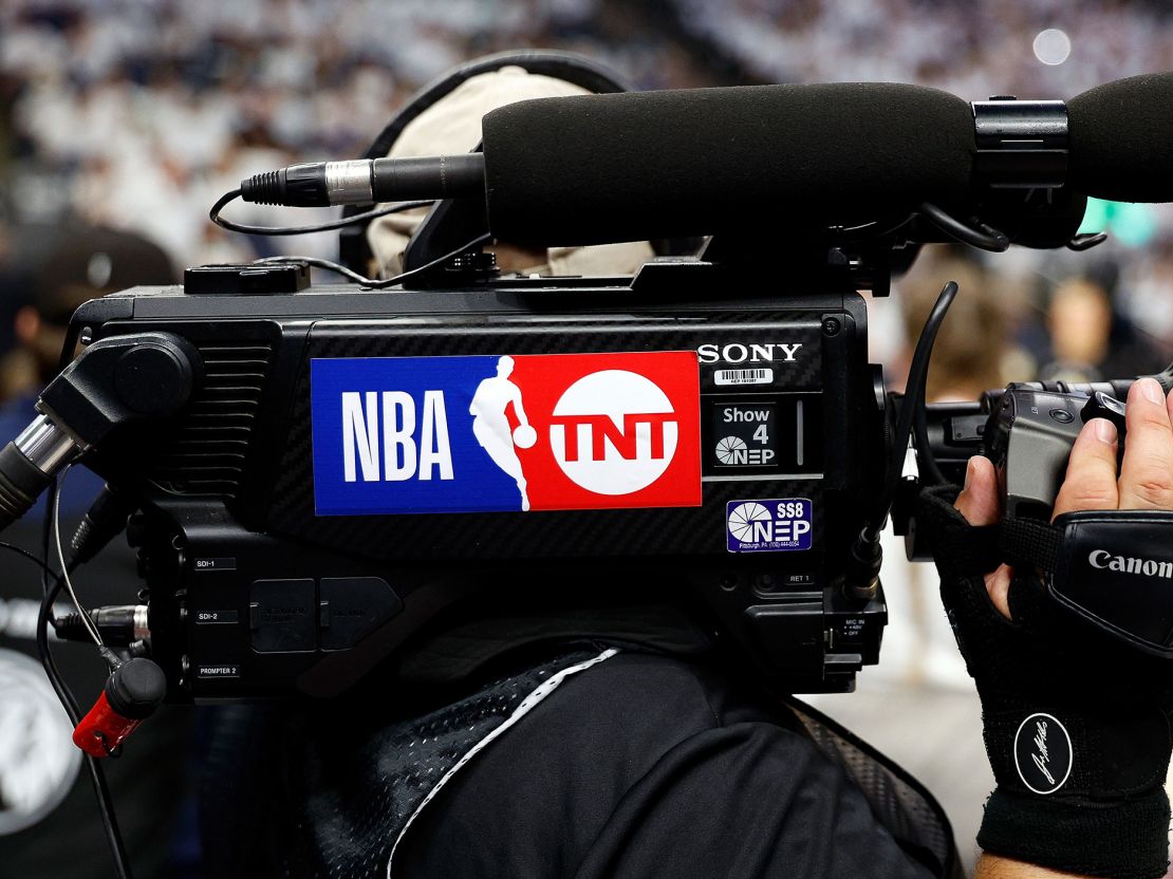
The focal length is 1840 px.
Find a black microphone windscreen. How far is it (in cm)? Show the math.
Location: (723, 159)
Edges: (488, 176), (971, 144)
Span in pixels = √((971 - 488)² + (176 - 144)²) = 484 px
Physical span ≈ 18.2 cm
Distance = focal length · physical span / span in pixels = 1840 · 18.2 / 484 = 69.2 cm
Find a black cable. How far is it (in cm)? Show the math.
Location: (912, 400)
Edges: (875, 538), (947, 282)
Span in pixels = √((947 - 875)² + (538 - 282)²) = 266 px
Physical span ≈ 10.6 cm
Distance = focal length · physical span / span in pixels = 1840 · 10.6 / 266 = 73.3 cm
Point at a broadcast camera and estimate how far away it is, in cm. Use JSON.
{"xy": [745, 380], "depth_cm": 70.3}
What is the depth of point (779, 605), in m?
0.727
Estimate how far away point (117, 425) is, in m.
0.677
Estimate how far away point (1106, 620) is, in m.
0.695
